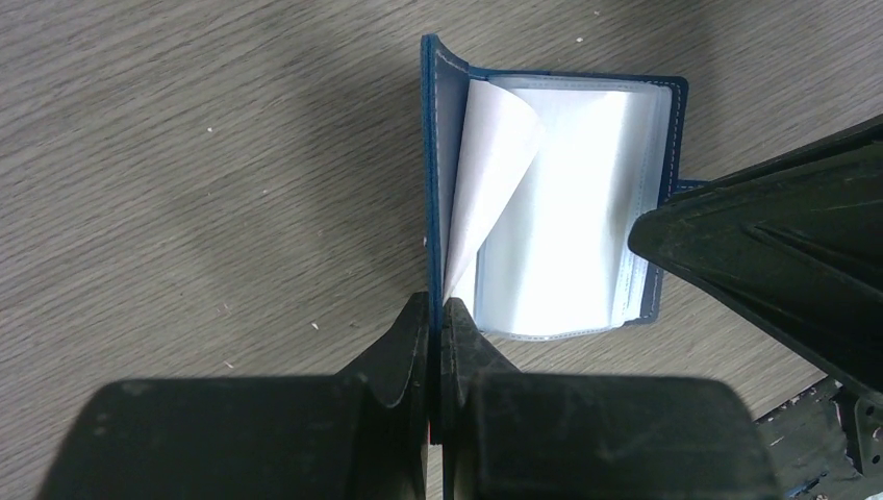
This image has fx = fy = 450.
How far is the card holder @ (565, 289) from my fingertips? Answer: Approximately 0.059 m
